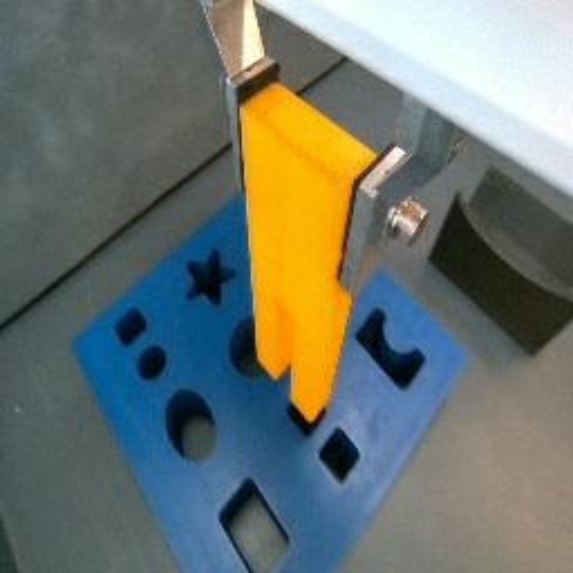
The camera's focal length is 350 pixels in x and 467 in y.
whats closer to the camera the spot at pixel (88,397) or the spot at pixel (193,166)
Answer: I'd say the spot at pixel (88,397).
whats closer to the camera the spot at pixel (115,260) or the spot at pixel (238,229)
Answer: I'd say the spot at pixel (238,229).
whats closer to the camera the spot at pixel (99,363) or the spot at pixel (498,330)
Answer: I'd say the spot at pixel (99,363).
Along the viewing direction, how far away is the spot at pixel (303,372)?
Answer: Somewhere near 20.5cm.
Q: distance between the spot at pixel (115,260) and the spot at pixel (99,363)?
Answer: Roughly 12.9cm in a straight line.
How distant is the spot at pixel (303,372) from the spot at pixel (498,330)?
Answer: roughly 23.7cm
